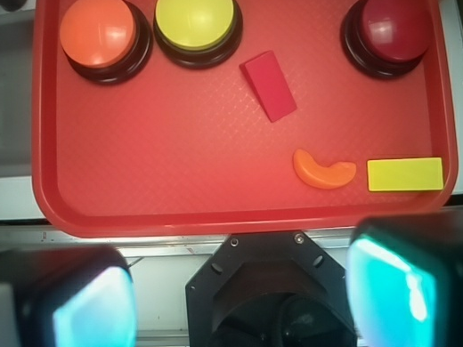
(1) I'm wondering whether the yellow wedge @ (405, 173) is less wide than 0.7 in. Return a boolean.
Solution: false
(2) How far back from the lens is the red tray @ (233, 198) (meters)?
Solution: Roughly 0.286 m.
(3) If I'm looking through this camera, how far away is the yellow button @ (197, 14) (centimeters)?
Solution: 26.0 cm from the camera.
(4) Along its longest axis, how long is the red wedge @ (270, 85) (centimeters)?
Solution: Best guess, 6.2 cm.
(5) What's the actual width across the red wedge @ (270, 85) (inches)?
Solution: Somewhere near 1.3 in.
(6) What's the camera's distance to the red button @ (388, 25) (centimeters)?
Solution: It's roughly 26.1 cm from the lens.
